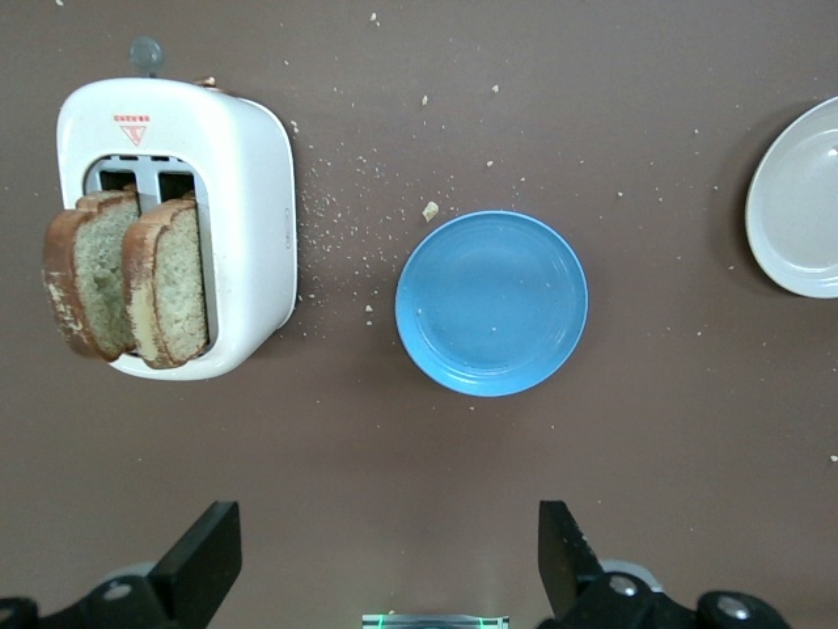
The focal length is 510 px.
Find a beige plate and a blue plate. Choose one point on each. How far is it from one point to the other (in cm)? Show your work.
Beige plate: pixel (801, 205), depth ≈ 50.1 cm
Blue plate: pixel (491, 303), depth ≈ 53.7 cm
Difference across the image ≈ 32.0 cm
Depth difference = 53.7 − 50.1 = 3.6 cm
Total distance = √(difference across the image² + depth difference²) = √(32.0² + 3.6²) = 32.2 cm
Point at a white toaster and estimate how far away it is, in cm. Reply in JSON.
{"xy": [250, 236], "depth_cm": 38.3}
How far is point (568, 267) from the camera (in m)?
0.52
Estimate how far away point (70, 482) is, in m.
0.61
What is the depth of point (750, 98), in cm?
48.5
